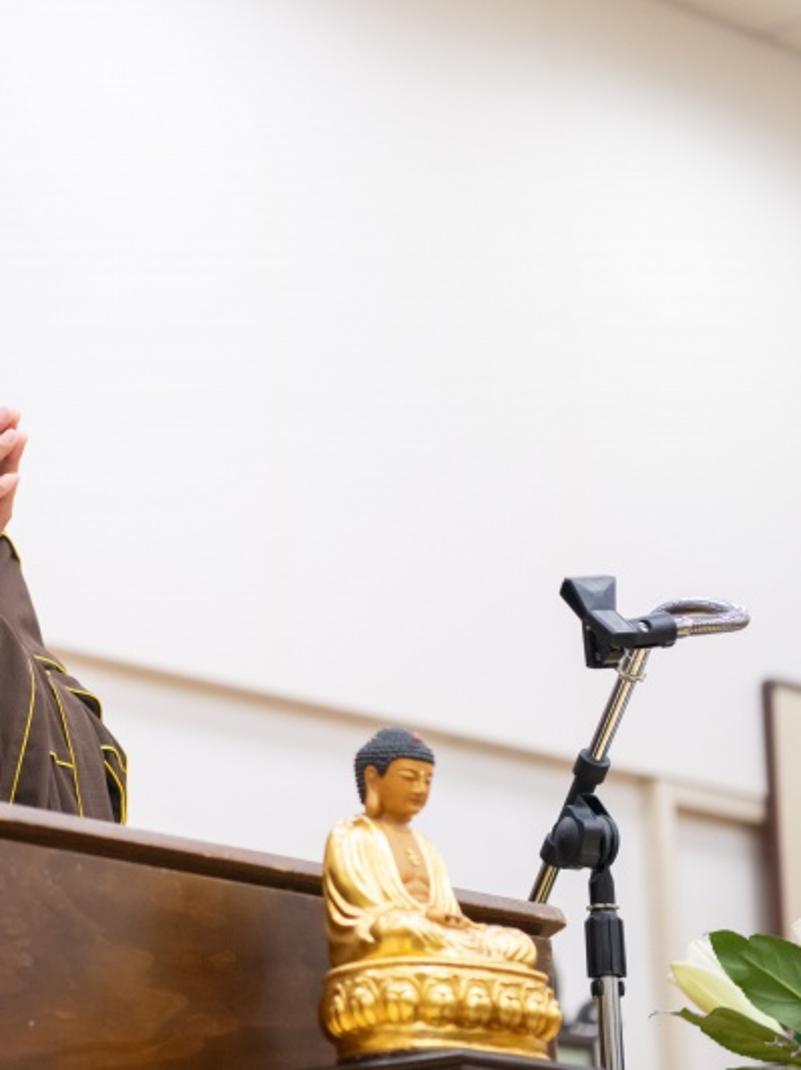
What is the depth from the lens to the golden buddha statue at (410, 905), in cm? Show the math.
Edge pixels: (398, 728), (398, 1055)
Physical size across the line of sight ≈ 21.7 cm
Apparent size = 1055 - 728 = 327 px
Focal length ≈ 2520 px
Depth = focal length × physical size / apparent size = 2520 × 21.7 / 327 = 167.2 cm
